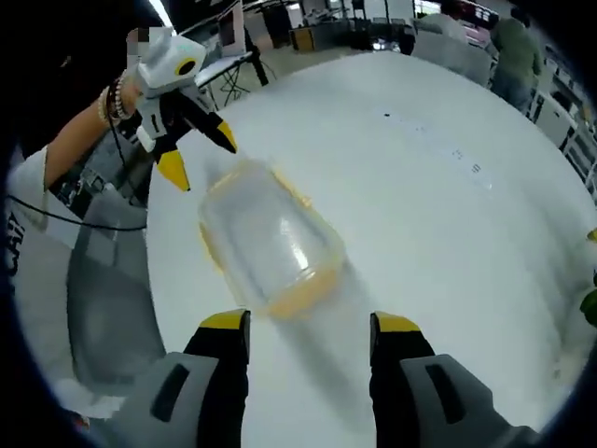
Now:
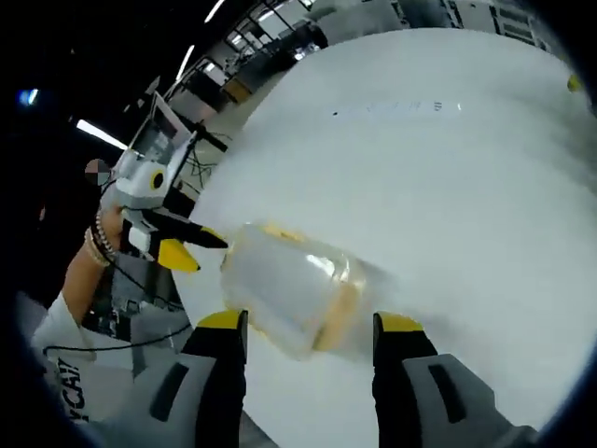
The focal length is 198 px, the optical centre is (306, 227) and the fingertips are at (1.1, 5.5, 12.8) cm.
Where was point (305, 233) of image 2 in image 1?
[310, 199]
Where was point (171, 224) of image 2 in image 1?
[191, 108]
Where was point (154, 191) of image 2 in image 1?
[177, 77]
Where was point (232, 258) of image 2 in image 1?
[224, 187]
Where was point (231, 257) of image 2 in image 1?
[224, 186]
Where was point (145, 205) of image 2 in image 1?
[164, 91]
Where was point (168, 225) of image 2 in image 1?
[187, 110]
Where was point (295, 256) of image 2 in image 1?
[289, 216]
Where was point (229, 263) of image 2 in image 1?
[219, 191]
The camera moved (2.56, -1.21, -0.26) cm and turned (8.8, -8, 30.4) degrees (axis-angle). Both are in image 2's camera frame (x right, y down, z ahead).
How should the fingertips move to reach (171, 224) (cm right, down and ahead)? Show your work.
Same point in image 1: (191, 108)
Lens distortion: too large to triangulate
Estimated depth ≈ 23.7 cm
Right of the camera ≈ -19.5 cm
Down from the camera ≈ -0.4 cm
Offset = (right, down, depth) - fingertips = (-19.5, -0.4, 23.7) - (1.1, 5.5, 12.8) = (-20.6, -5.9, 10.9) cm
Between the fingers? no
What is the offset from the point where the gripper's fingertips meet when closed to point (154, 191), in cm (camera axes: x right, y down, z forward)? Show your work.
Same point in image 1: (177, 77)
Lens distortion: too large to triangulate
Estimated depth ≈ 21.1 cm
Right of the camera ≈ -21.1 cm
Down from the camera ≈ -4.9 cm
Offset = (right, down, depth) - fingertips = (-21.1, -4.9, 21.1) - (1.1, 5.5, 12.8) = (-22.2, -10.4, 8.3) cm
Between the fingers? no
